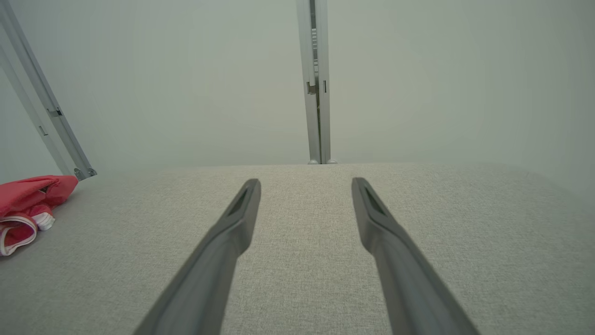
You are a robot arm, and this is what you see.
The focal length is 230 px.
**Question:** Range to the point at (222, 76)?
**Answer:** 0.728 metres.

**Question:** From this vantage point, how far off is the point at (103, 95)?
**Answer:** 0.817 metres.

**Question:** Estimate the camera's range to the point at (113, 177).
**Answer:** 0.546 metres.

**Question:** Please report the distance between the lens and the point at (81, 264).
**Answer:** 0.292 metres.

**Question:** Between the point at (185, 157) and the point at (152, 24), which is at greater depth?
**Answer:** The point at (185, 157).

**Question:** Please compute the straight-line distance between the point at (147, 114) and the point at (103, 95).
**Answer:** 0.176 metres.

